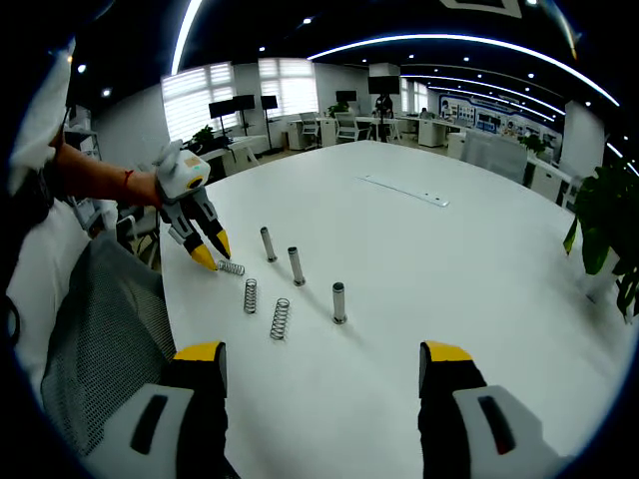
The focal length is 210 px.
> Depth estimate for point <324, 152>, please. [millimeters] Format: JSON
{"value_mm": 967}
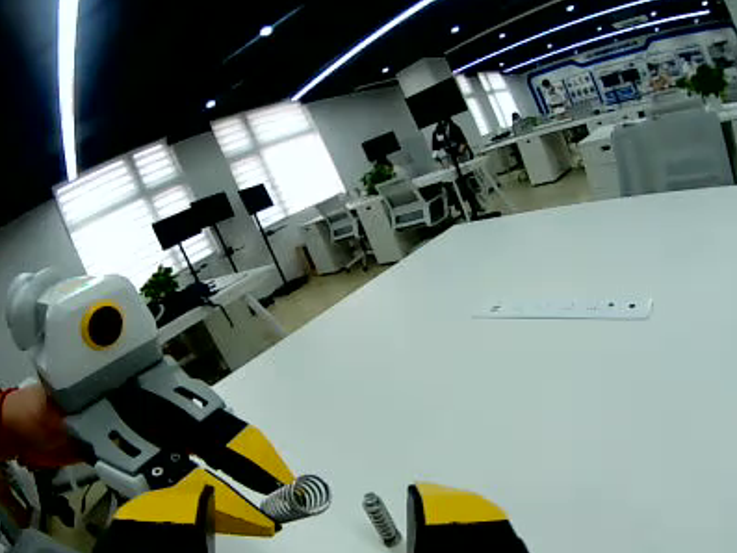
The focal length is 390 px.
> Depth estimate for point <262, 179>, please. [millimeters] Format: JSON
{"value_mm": 5060}
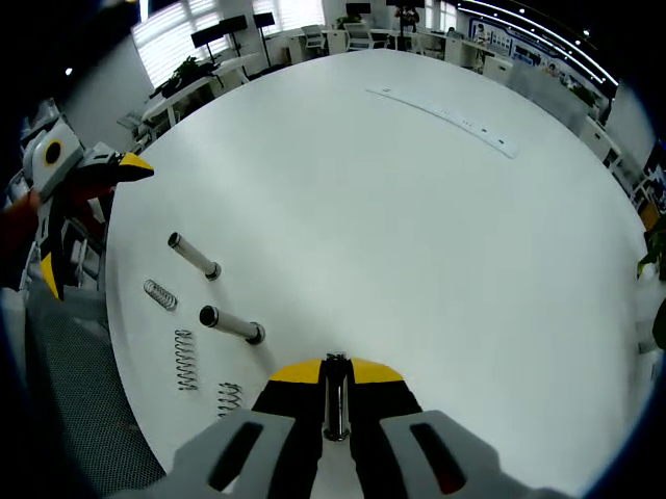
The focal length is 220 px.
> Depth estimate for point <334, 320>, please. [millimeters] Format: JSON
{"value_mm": 151}
